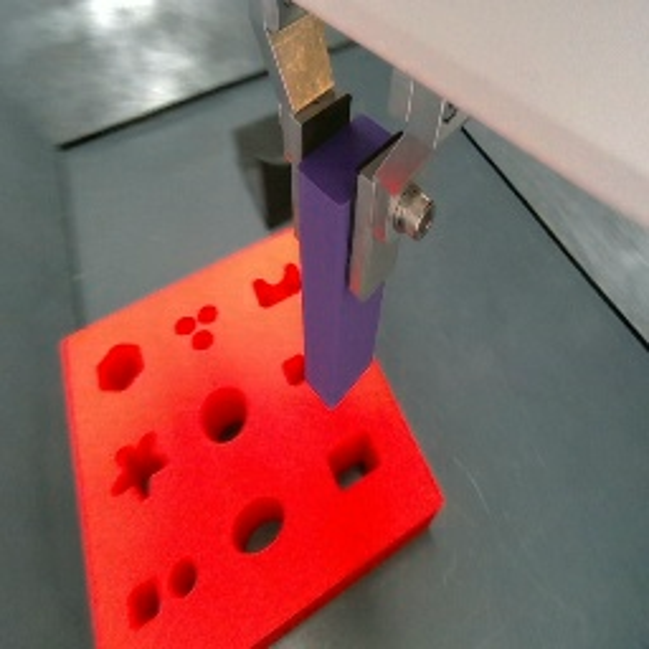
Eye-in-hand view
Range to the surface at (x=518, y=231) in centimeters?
45.3 cm.

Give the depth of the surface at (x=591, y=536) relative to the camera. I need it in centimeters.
31.0 cm.

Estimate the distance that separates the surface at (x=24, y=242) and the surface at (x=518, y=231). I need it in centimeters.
52.9 cm.

